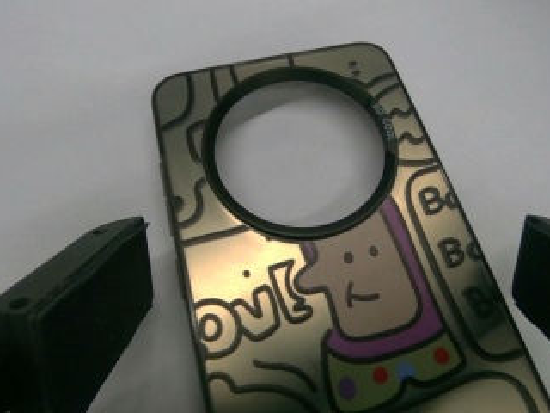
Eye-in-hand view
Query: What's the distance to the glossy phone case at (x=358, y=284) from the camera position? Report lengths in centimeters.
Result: Roughly 9.4 centimeters.
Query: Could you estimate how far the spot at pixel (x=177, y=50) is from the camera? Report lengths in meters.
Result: The camera is 0.134 meters from the spot at pixel (x=177, y=50).
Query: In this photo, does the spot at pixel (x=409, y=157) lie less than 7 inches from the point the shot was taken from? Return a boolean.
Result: true
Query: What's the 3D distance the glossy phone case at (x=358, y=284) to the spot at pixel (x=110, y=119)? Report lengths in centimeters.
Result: Looks like 9.4 centimeters.
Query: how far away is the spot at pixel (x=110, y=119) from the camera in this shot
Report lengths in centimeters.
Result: Estimated at 12.4 centimeters.
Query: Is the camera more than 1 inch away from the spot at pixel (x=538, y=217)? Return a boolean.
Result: true
